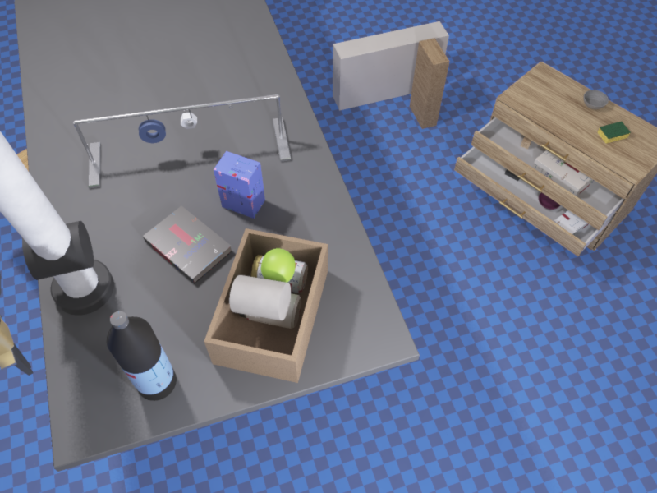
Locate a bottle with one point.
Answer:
(140,356)

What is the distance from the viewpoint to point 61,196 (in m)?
1.700

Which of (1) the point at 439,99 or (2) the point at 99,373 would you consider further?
(1) the point at 439,99

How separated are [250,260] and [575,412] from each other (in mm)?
1426

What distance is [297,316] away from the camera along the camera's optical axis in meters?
1.472

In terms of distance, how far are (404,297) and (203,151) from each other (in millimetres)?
1115

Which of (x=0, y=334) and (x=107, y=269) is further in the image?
(x=107, y=269)

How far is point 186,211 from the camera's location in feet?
5.391

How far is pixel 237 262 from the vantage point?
144.5 cm

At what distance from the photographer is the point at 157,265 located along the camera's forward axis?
158.1 cm

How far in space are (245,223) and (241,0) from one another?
94.4 cm

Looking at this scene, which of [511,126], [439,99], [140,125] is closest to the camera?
[140,125]

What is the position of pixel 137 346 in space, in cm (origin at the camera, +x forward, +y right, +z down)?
(119.2, -36.0, 18.8)

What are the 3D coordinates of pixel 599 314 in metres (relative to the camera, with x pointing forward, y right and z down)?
(2.512, 1.075, 0.269)

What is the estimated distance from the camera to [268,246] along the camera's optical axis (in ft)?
4.992

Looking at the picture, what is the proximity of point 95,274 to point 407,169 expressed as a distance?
173.9cm

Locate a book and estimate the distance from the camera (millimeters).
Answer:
(187, 244), 1587 millimeters

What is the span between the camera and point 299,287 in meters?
1.488

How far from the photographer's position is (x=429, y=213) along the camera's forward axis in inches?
109.62
